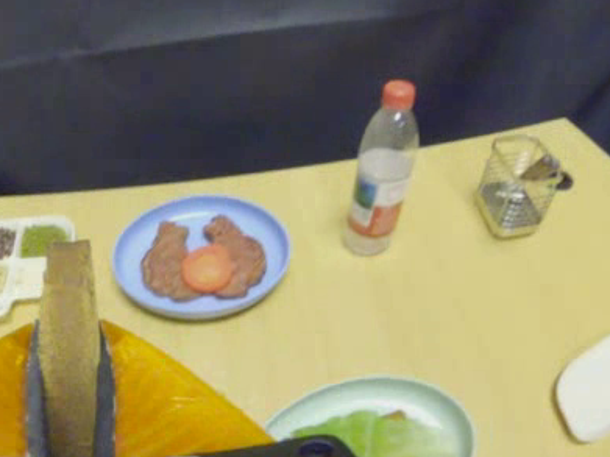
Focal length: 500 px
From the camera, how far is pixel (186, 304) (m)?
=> 0.539
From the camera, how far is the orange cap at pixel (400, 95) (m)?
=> 0.486
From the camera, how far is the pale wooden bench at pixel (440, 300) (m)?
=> 0.571
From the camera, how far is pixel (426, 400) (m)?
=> 0.445
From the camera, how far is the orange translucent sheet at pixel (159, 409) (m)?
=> 0.104
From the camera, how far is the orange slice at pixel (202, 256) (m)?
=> 0.573
